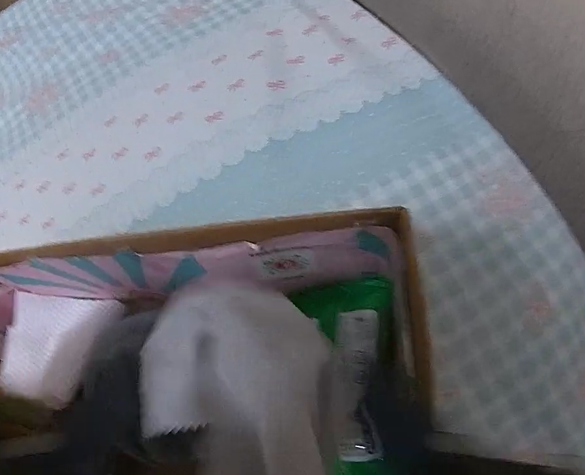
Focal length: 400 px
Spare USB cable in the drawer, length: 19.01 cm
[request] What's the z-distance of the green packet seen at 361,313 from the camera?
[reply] 20.6 centimeters.
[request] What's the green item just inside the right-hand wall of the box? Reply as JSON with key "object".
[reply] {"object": "green packet"}
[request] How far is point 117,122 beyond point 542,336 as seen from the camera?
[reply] 12.6 centimeters.
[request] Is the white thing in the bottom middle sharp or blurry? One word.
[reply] Blurry
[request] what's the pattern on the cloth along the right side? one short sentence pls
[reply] It has a pale blue and white check with faint pinkish patches.
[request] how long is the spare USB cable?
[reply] 19.01 cm
